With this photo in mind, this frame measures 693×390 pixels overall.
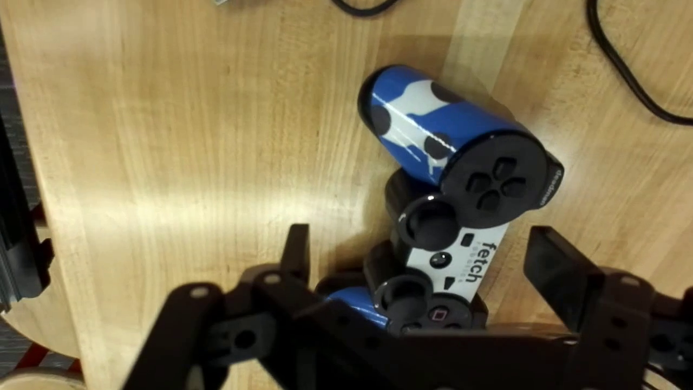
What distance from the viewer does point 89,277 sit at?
0.264 metres

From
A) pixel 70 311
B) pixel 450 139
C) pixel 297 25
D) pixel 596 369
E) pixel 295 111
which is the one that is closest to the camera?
pixel 596 369

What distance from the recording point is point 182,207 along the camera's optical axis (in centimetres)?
23.4

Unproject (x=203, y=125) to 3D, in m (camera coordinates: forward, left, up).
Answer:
(0.209, 0.075, 0.036)

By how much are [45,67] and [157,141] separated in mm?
61

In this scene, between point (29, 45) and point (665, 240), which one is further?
point (665, 240)

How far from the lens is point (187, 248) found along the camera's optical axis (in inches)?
9.80

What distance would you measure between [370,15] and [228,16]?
0.213 ft

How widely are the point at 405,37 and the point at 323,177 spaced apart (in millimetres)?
85

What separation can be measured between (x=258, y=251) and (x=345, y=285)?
2.38 inches

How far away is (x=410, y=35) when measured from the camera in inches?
7.22

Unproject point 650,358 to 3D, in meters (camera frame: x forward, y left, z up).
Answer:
(0.115, -0.088, -0.047)

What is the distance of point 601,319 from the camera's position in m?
0.090

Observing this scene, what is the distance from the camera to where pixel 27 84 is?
0.201 metres

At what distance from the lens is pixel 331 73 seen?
19.3cm

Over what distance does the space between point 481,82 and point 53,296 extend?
78.5 cm

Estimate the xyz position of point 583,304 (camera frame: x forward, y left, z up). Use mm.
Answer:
(125, -74, -34)

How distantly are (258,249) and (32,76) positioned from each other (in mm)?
147

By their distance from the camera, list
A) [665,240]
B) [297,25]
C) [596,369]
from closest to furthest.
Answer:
1. [596,369]
2. [297,25]
3. [665,240]

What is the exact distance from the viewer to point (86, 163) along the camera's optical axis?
0.221 m

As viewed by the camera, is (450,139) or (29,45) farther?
(29,45)

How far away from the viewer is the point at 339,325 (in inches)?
3.42

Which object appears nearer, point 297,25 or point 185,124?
point 297,25
